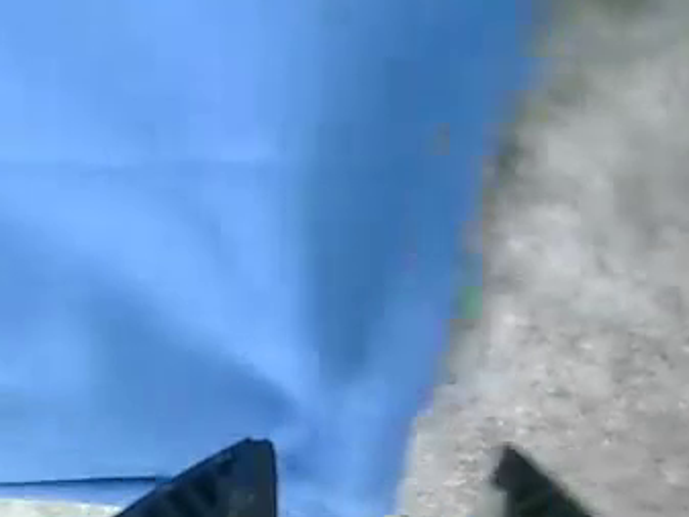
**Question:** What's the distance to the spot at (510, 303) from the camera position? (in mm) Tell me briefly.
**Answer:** The camera is separated from the spot at (510, 303) by 152mm.

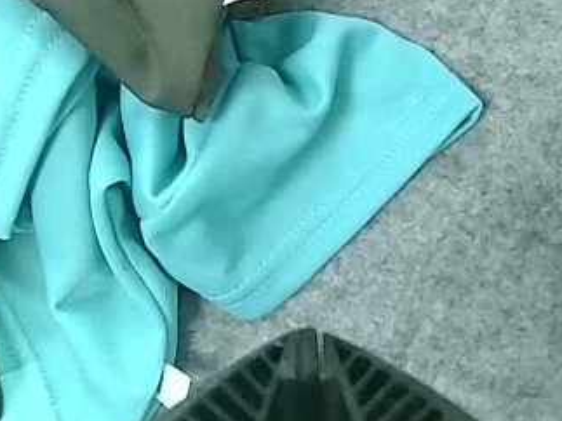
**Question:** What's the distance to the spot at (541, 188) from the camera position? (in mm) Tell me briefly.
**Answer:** The camera is separated from the spot at (541, 188) by 258mm.

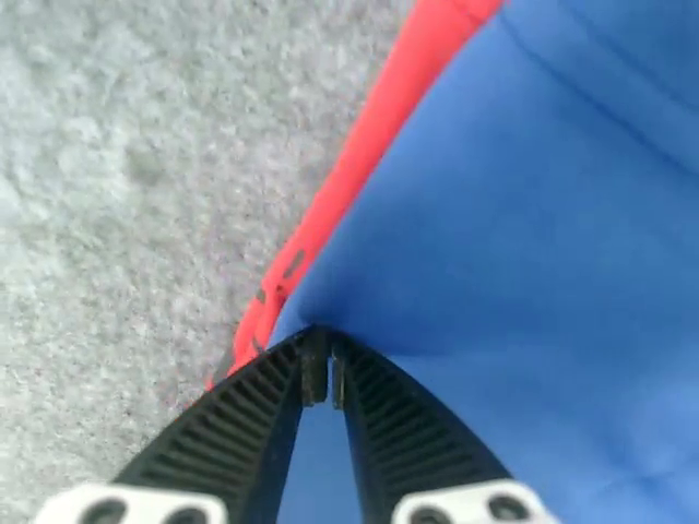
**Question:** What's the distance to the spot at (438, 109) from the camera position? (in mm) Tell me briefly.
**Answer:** The camera is separated from the spot at (438, 109) by 115mm.

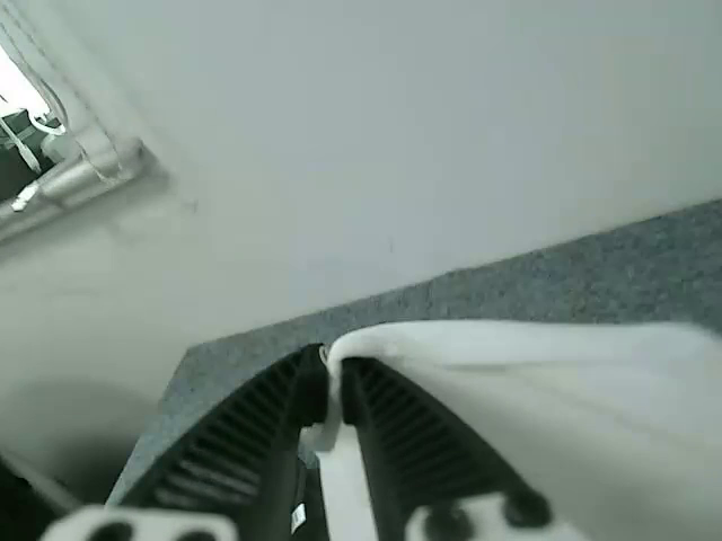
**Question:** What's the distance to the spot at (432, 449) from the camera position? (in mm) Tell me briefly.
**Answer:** The camera is separated from the spot at (432, 449) by 92mm.

